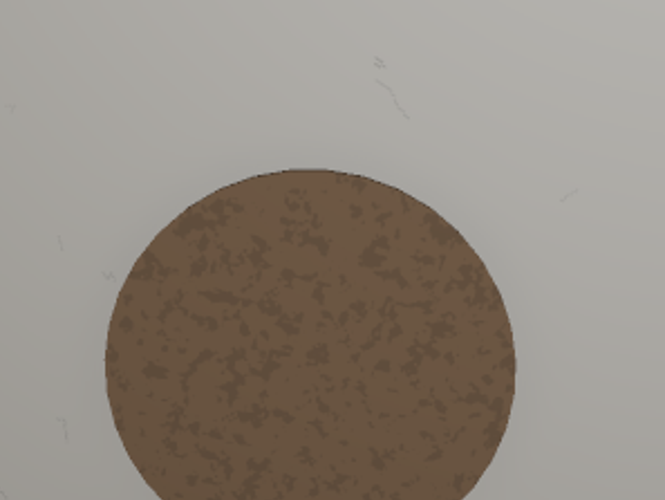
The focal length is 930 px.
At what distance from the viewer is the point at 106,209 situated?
0.21 meters

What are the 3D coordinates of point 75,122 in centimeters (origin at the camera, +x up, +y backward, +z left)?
(2.9, -21.0, 5.8)

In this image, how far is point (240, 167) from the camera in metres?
0.21

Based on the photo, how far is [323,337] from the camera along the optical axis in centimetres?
21.5

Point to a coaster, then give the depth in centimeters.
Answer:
(310, 366), 21.6 centimeters

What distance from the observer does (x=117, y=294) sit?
21.8 centimetres

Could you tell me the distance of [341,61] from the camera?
20.7 cm

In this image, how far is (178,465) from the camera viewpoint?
221 mm

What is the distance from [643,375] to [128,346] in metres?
0.12

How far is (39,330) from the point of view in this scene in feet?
0.72

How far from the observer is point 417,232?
21.0 centimetres

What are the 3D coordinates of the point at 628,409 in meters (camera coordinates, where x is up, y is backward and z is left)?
(-0.038, -0.221, -0.071)
